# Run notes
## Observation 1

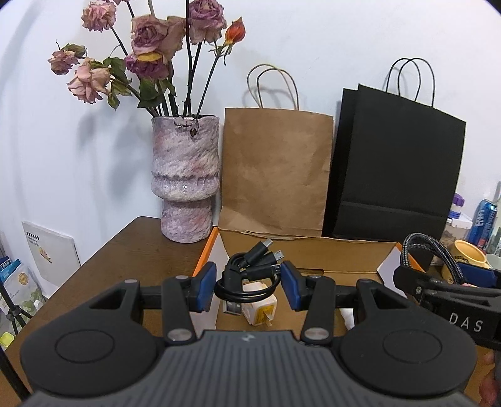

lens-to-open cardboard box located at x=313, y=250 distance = 379 mm.
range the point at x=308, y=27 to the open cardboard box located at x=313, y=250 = 442 mm.
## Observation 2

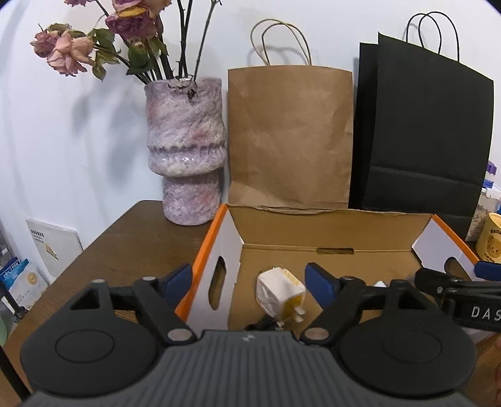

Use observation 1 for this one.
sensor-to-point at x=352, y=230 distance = 390 mm.
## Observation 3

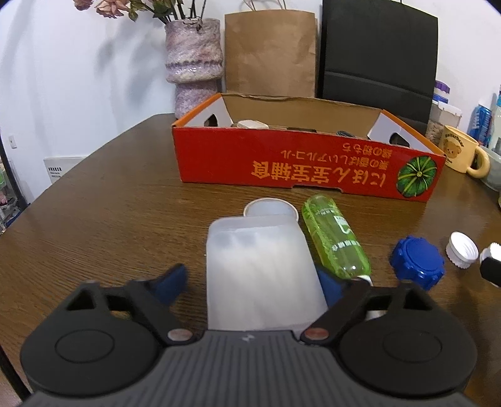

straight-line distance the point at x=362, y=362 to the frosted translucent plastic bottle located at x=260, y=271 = 79 mm.
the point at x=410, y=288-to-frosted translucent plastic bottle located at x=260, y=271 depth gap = 41 mm.
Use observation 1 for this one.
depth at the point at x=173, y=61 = 416 mm.
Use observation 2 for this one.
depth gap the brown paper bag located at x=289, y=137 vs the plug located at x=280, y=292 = 138 mm.
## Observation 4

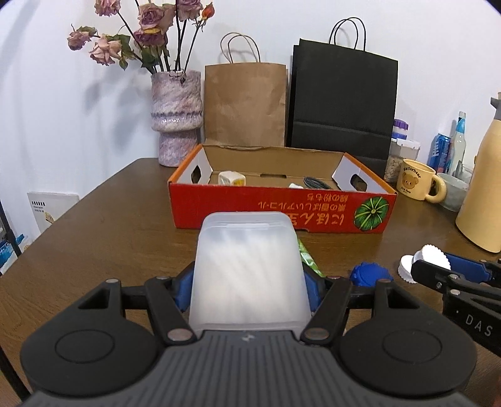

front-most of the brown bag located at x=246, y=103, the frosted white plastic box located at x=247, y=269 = The frosted white plastic box.
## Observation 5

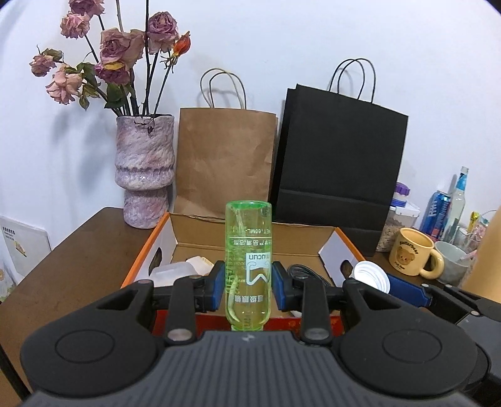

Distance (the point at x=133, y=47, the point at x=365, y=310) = 413 mm.
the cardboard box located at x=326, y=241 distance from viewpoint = 452 mm.
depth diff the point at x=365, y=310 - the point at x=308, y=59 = -371 mm.
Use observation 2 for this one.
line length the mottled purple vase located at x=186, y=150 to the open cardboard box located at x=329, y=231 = 235 mm.
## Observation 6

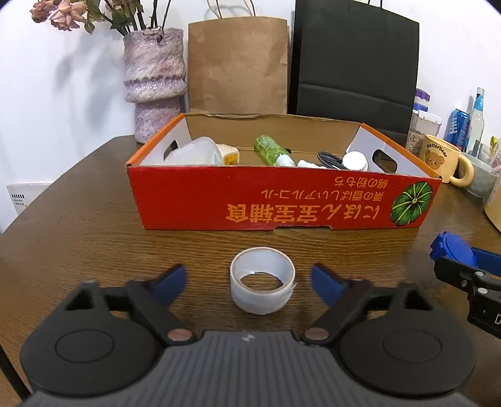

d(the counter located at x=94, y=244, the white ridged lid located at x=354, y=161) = 352 mm.
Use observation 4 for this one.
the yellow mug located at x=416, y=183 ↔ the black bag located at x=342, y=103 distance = 258 mm.
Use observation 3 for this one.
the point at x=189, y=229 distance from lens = 209 mm.
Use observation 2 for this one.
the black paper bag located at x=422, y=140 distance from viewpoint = 265 mm.
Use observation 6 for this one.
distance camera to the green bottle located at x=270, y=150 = 342 mm.
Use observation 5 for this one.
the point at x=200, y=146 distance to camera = 469 mm.
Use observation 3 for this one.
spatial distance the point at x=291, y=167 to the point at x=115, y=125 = 689 mm.
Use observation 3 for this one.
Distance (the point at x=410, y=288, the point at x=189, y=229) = 180 mm.
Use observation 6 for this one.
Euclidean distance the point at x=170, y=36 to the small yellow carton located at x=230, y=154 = 285 mm.
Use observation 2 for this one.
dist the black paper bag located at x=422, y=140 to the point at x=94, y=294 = 397 mm.
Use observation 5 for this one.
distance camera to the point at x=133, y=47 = 267 mm.
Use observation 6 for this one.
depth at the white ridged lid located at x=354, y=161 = 316 mm.
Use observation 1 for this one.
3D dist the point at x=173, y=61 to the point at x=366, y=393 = 560 mm.
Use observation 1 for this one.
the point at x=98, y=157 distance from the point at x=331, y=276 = 628 mm.
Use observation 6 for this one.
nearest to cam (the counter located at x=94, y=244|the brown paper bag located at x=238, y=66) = The counter.
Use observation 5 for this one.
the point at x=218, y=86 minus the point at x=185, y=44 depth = 220 mm.
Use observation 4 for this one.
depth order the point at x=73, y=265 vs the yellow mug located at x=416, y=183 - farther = The yellow mug located at x=416, y=183.
